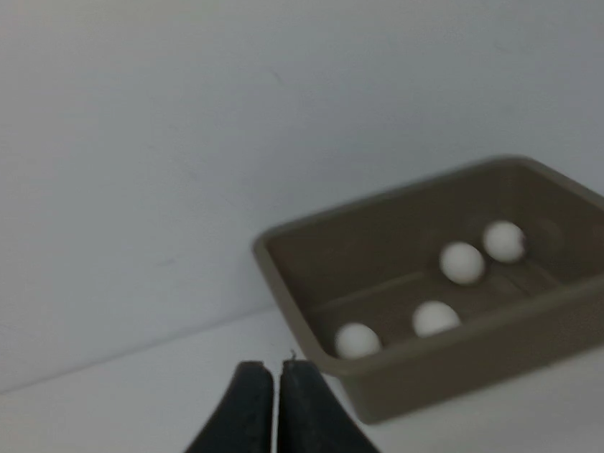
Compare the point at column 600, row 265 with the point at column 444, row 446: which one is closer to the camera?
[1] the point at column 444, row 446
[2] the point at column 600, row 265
1
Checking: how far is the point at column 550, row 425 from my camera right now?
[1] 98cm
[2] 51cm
2
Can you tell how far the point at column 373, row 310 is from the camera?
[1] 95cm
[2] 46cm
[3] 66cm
3
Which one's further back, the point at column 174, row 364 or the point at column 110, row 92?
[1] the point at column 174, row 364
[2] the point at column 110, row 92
1
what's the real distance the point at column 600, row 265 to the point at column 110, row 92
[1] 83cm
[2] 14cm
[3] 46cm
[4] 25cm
3
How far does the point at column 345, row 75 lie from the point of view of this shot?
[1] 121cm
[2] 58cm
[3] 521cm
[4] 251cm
2
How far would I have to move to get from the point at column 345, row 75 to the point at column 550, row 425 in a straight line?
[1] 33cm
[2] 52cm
1
